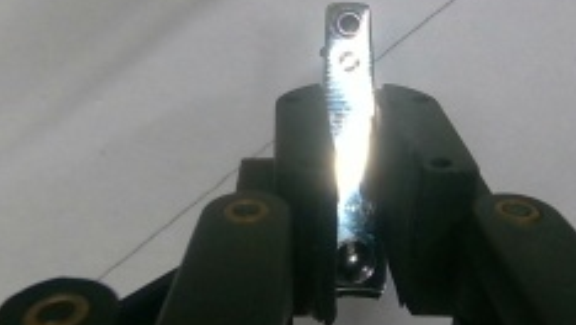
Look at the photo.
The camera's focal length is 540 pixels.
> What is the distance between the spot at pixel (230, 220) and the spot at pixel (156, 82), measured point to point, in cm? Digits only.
5.6
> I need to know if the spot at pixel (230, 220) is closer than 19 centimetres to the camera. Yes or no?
Yes.
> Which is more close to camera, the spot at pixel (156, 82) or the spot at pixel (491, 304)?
spot at pixel (491, 304)
